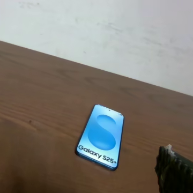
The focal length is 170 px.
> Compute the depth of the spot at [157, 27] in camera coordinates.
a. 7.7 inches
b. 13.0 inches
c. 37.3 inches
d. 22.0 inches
d
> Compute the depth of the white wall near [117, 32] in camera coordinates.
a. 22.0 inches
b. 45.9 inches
a
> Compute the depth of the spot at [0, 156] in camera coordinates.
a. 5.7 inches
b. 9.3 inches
b
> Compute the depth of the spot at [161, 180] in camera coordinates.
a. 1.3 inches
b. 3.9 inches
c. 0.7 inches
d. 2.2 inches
b
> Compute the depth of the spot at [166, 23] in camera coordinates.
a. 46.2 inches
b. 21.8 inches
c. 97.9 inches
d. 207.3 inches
b
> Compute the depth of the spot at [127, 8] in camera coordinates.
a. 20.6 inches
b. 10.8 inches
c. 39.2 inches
a
